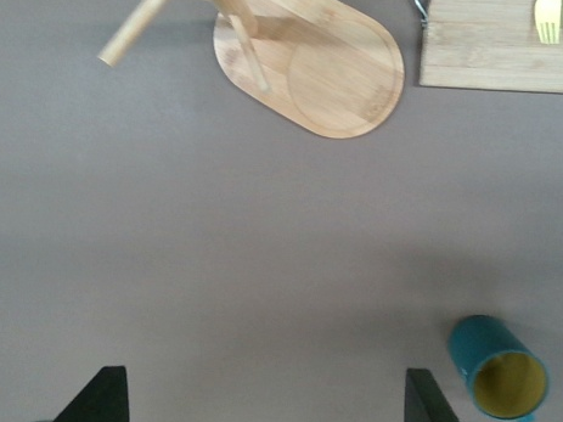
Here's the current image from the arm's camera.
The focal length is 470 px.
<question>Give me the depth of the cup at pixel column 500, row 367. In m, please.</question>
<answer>Estimated at 0.552 m.</answer>
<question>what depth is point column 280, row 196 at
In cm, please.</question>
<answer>That's 56.0 cm.</answer>
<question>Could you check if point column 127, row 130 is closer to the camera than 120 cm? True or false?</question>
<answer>true</answer>
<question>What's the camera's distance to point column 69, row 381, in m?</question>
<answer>It's roughly 0.629 m from the lens.</answer>
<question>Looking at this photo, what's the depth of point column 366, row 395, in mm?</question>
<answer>Roughly 597 mm from the viewpoint.</answer>
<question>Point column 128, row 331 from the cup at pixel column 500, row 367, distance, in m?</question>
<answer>It's about 0.464 m.</answer>
